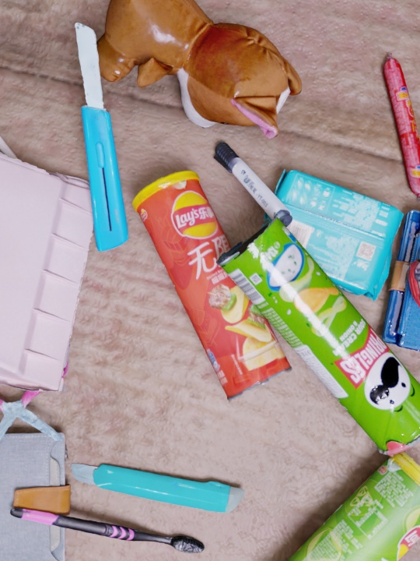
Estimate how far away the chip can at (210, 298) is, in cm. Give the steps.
Edge pixels: (159, 178), (260, 384)
Actual size across the line of sight ≈ 22.1 cm
Apparent size = √((260 - 159)² + (384 - 178)²) = 229 px
Focal length ≈ 710 px
Distance = focal length · actual size / apparent size = 710 · 22.1 / 229 = 68.5 cm
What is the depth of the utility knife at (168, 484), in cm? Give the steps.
Edge pixels: (72, 473), (241, 500)
Actual size across the line of sight ≈ 16.8 cm
Apparent size = √((241 - 72)² + (500 - 473)²) = 171 px
Distance = focal length · actual size / apparent size = 710 · 16.8 / 171 = 69.8 cm
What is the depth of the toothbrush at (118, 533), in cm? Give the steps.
Edge pixels: (11, 509), (204, 547)
Actual size across the line of sight ≈ 18.8 cm
Apparent size = √((204 - 11)² + (547 - 509)²) = 197 px
Distance = focal length · actual size / apparent size = 710 · 18.8 / 197 = 67.8 cm
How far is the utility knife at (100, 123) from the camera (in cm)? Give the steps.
Edge pixels: (86, 25), (112, 249)
Actual size across the line of sight ≈ 21.7 cm
Apparent size = √((112 - 86)² + (249 - 25)²) = 226 px
Distance = focal length · actual size / apparent size = 710 · 21.7 / 226 = 68.2 cm
